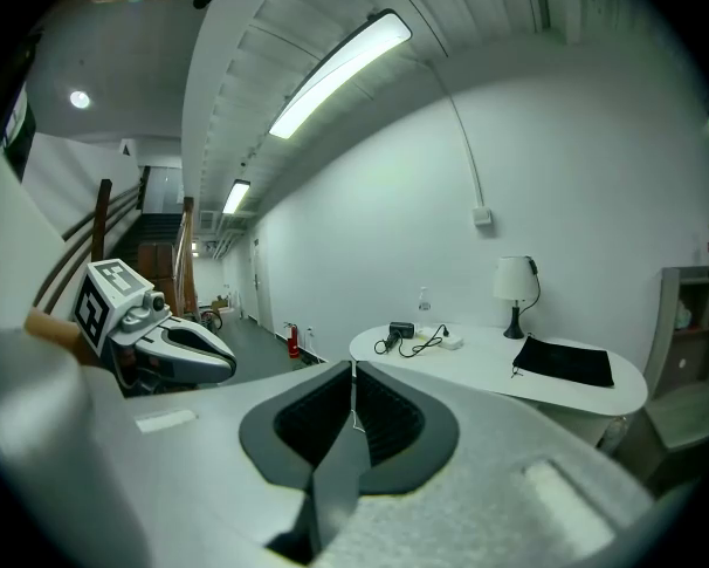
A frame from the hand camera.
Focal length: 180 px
| 3D dist pixel (x=280, y=282) to pixel (x=344, y=244) (m) | 1.46 |
| which nearer pixel (x=280, y=282) or pixel (x=344, y=244) | pixel (x=344, y=244) |
| pixel (x=204, y=191)-pixel (x=350, y=163) closer to camera | pixel (x=350, y=163) |
| pixel (x=427, y=312) range from camera (m) | 0.90 |
| Distance (pixel (x=370, y=276), pixel (x=427, y=312)) (m) | 0.53 |
| distance between pixel (x=350, y=163) and pixel (x=367, y=124) (m) | 0.36 |
